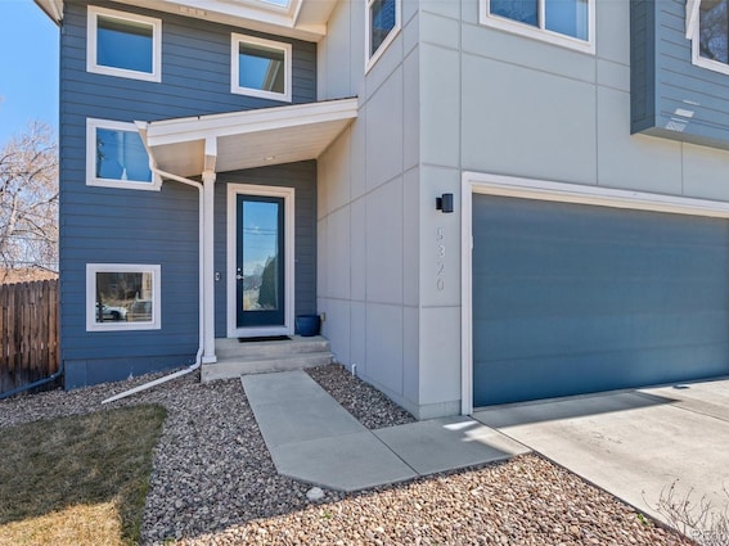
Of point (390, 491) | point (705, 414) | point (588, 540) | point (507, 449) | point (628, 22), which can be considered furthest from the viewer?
point (628, 22)

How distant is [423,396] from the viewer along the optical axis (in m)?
4.22

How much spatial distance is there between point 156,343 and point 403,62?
18.2ft

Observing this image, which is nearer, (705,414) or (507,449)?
(507,449)

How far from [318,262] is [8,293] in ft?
15.6

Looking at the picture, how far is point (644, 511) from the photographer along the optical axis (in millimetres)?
2587

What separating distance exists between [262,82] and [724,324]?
8.32 m

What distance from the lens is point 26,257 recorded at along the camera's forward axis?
47.4 ft

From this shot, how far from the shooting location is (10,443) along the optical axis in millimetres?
4092

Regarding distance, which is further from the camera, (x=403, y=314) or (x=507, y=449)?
(x=403, y=314)

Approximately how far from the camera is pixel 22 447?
13.0 ft

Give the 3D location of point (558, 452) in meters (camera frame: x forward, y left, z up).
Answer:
(3.43, -1.59, -1.47)

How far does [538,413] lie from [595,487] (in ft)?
5.13

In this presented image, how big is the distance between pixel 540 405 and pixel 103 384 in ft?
20.2

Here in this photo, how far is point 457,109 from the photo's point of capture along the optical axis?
173 inches

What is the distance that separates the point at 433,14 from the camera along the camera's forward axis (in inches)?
169

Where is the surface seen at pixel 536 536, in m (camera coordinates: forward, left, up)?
(2.39, -0.98, -1.50)

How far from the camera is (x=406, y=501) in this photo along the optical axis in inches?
108

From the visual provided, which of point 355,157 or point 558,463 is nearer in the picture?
point 558,463

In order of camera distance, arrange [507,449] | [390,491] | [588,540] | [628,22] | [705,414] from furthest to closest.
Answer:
[628,22] > [705,414] > [507,449] > [390,491] > [588,540]

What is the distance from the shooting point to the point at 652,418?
4.32 meters

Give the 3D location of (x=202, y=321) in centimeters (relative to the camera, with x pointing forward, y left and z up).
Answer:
(671, 260, -78)

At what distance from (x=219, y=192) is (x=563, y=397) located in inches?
235
